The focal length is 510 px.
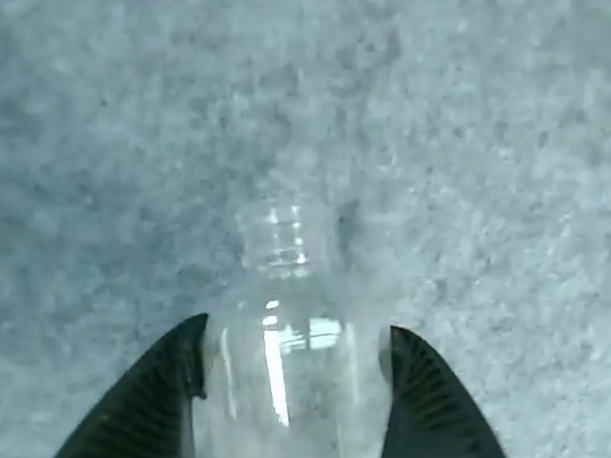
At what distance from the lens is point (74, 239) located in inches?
4.48

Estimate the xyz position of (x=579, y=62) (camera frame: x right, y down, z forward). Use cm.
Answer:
(6.9, -4.1, 12.9)

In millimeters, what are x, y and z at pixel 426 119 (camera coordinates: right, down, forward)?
(29, -26, 124)

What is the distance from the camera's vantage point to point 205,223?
119 mm

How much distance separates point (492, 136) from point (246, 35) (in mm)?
64

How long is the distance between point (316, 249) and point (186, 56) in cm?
5.2

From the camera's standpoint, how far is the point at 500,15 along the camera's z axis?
0.122 metres

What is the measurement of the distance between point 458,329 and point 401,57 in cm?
7.2

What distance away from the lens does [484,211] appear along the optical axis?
132 mm

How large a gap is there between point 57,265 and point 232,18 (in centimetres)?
6.6

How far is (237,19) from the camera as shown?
111 millimetres

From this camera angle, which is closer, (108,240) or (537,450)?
(108,240)

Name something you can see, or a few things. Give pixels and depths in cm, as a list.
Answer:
- bare bottle (279, 253): 12.0 cm

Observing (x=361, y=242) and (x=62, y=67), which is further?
(x=361, y=242)

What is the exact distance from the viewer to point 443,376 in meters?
0.102

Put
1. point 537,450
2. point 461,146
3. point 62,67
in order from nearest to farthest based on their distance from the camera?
point 62,67, point 461,146, point 537,450

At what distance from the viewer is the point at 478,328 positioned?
5.46 inches

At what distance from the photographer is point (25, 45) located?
0.104 meters
